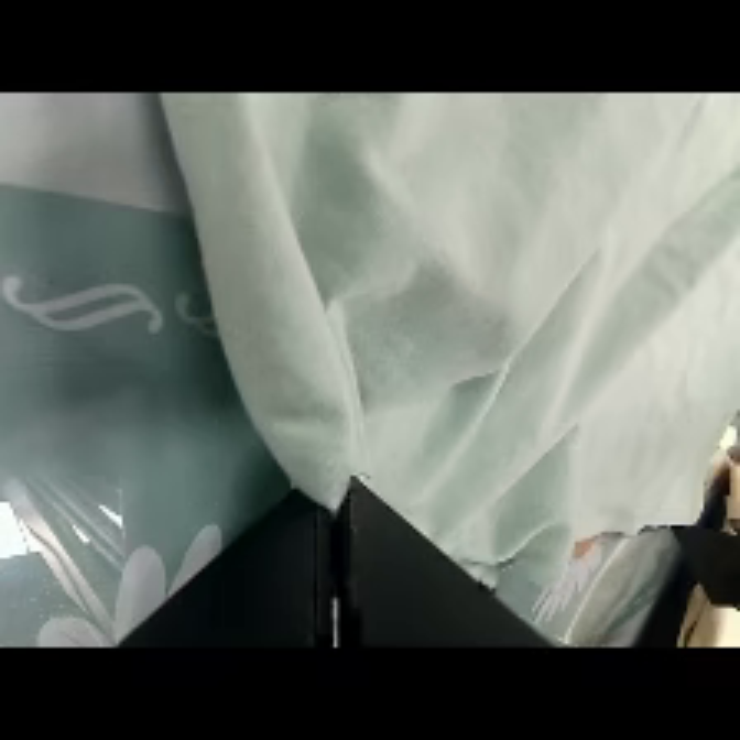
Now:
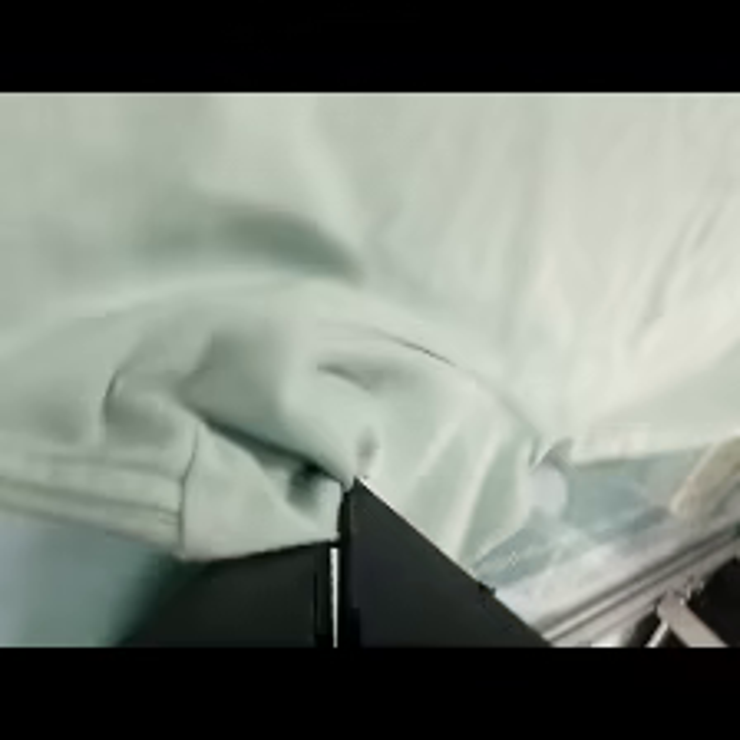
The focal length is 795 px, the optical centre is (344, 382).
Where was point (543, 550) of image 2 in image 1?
out of view
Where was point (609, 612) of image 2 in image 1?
out of view
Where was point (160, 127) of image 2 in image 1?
out of view
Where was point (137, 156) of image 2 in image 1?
out of view
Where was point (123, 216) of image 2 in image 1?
out of view
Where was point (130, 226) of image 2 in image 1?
out of view
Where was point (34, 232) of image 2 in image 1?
out of view
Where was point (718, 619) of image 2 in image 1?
out of view
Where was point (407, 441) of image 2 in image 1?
out of view
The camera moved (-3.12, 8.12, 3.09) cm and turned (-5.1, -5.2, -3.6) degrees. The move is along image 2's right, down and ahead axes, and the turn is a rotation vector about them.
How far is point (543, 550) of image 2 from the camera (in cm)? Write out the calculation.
Same point in image 1: out of view, so can't triangulate
Estimated depth: about 37.8 cm
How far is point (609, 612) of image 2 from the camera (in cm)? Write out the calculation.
Same point in image 1: out of view, so can't triangulate
Estimated depth: about 50.6 cm
